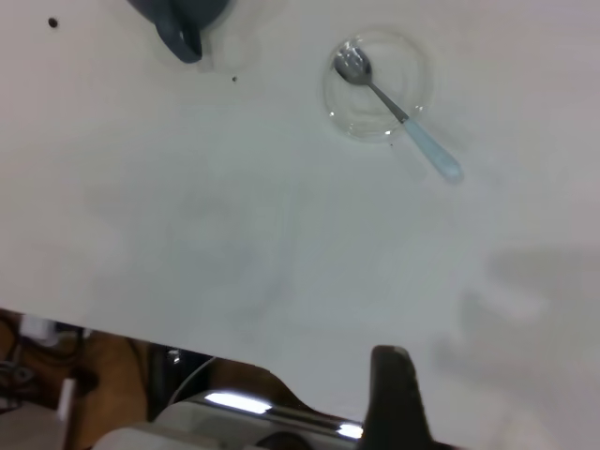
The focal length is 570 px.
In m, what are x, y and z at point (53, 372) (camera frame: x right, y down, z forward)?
(-0.618, 0.366, 1.475)

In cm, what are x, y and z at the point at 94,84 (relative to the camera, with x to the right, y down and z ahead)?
(-18.8, -13.6, 53.8)

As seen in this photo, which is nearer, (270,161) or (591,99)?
(591,99)

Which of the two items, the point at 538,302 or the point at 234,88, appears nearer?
the point at 538,302

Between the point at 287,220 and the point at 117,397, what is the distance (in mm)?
1122

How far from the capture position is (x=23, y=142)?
1.826ft

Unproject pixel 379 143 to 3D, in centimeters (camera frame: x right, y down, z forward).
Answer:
(6.8, -7.0, 46.2)

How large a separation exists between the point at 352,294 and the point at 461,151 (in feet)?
0.464

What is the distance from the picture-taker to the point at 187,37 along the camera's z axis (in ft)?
1.548

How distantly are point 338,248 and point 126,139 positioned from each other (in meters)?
0.223

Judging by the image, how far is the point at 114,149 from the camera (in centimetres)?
52.8

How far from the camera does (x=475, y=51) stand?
1.458 feet

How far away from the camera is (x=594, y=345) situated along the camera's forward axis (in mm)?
412

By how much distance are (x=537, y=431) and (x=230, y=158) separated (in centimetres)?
32.3

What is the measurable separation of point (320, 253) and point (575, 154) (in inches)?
8.07

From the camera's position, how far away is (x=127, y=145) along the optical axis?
0.525 metres

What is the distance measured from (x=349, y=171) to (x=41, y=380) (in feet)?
4.285

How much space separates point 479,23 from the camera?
445 millimetres

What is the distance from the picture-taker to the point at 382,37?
0.465m

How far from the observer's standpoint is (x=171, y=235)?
50.8 cm
